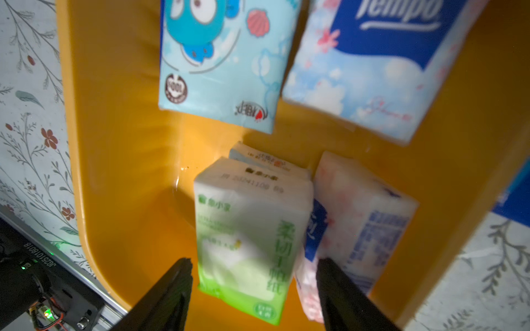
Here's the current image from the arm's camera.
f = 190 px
The camera sees the green packet at a depth of 3 inches.
In reality, the green packet is 2 inches wide.
